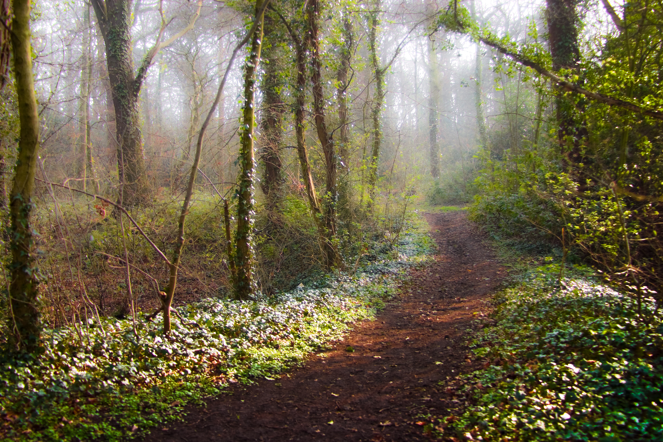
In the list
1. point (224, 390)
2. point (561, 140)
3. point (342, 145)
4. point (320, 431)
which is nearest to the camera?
point (320, 431)

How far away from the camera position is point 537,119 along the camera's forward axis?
10.7 metres

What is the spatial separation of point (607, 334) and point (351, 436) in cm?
332

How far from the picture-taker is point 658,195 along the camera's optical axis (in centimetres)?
656

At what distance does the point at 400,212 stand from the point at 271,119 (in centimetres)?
632

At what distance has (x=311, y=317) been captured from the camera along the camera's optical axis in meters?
7.18

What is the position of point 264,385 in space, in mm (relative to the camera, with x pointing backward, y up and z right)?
(-4746, -2129, -869)

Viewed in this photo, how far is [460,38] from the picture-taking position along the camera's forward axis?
1332 centimetres

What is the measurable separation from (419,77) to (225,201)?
128ft

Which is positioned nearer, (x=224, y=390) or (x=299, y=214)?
(x=224, y=390)

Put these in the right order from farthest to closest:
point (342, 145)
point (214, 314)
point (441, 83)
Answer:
point (441, 83), point (342, 145), point (214, 314)

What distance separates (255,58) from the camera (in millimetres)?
7656

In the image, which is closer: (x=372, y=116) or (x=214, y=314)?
(x=214, y=314)

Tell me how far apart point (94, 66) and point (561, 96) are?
21.1 meters

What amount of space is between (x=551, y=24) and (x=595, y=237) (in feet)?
26.1

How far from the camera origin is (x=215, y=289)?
1012cm

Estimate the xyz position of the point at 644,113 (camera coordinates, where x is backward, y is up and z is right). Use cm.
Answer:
(-508, 150, 435)

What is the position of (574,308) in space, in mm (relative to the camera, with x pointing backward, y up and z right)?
(-5566, -1338, 3699)

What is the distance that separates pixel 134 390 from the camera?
13.5 ft

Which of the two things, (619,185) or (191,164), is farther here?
(191,164)

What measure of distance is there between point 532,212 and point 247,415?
12.0m

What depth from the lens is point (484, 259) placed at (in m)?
12.0

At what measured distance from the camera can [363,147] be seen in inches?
579
